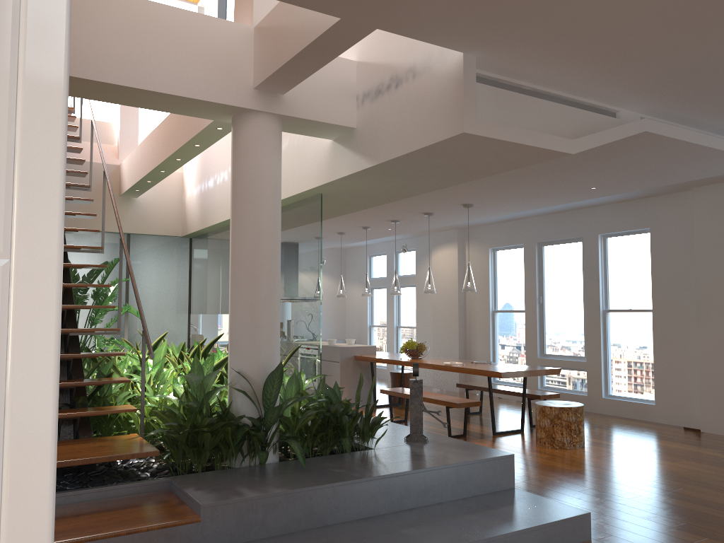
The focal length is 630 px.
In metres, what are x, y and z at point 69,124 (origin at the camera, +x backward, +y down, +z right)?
(-7.53, -1.77, -3.51)

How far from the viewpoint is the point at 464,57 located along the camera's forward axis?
3.41 meters

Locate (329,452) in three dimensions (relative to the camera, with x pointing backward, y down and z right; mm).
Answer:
(-4292, 1241, -220)

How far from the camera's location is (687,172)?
5473 mm

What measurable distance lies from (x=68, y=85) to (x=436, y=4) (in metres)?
2.74

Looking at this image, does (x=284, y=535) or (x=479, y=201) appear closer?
(x=284, y=535)

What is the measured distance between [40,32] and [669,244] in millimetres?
7973

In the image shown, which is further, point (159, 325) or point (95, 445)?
point (159, 325)

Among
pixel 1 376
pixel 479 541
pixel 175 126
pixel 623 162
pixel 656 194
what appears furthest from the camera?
pixel 656 194

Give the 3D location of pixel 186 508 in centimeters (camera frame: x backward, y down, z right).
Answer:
(-317, 119, -89)

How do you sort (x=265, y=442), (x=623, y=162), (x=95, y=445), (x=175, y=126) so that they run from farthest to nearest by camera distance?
(x=175, y=126) → (x=623, y=162) → (x=265, y=442) → (x=95, y=445)

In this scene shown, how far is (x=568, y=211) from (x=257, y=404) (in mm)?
6150

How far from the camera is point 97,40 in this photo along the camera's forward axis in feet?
11.4

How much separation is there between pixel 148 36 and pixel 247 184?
3.34 feet

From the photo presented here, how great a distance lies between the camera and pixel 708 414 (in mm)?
6817

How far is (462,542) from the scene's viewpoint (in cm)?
312

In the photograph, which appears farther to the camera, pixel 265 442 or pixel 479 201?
pixel 479 201

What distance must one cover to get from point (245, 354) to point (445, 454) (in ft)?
4.77

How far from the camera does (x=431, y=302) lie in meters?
11.2

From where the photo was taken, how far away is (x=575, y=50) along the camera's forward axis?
338cm

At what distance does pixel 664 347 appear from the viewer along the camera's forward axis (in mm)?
7408

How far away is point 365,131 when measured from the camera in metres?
4.25

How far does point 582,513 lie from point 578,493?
3.26 feet
